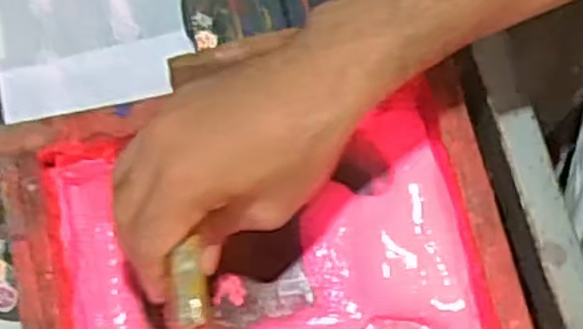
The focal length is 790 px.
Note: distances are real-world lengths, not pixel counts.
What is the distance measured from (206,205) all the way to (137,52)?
0.605ft

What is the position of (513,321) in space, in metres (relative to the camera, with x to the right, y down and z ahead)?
(0.121, 0.086, 0.418)

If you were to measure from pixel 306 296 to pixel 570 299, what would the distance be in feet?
0.531

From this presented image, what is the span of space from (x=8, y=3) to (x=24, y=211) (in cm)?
16.9

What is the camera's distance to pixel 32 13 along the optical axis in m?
0.551

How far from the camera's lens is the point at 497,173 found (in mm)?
453

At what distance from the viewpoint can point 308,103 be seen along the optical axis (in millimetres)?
379

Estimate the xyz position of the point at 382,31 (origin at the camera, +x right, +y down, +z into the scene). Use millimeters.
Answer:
(44, -62, 374)

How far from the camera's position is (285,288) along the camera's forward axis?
473mm

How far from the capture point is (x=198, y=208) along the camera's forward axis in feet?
1.249

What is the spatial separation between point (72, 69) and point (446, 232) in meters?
0.261

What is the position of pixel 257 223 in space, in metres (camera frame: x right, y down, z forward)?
(-0.016, 0.030, 0.404)

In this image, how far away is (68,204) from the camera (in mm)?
496

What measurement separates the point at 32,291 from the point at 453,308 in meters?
0.235

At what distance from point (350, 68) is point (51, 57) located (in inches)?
9.58

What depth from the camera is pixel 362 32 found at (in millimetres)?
378

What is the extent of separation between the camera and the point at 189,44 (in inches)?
20.97

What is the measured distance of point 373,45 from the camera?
37.5 centimetres
